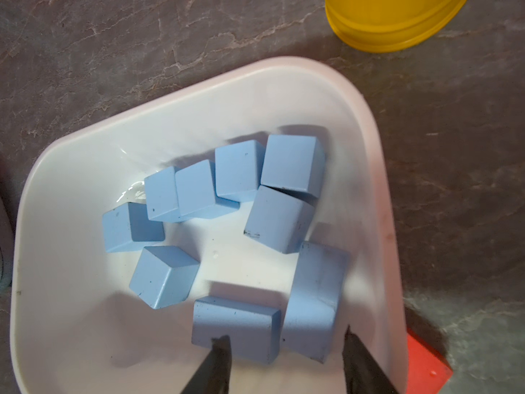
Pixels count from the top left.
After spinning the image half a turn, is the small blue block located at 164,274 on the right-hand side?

yes

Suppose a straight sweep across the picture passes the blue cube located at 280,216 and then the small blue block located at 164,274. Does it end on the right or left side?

left

